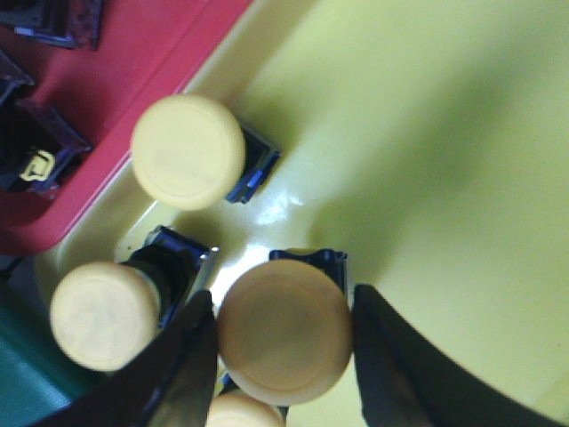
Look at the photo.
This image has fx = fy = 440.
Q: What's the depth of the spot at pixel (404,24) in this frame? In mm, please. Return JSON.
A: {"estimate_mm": 202}
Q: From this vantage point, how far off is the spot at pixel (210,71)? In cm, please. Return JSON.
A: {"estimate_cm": 19.1}
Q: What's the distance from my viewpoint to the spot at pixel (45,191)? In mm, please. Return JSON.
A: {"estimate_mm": 217}
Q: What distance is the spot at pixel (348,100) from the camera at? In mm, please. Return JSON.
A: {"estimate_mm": 208}
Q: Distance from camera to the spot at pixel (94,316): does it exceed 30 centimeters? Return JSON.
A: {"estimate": false}
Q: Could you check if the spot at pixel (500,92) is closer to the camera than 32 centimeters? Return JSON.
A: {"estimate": true}
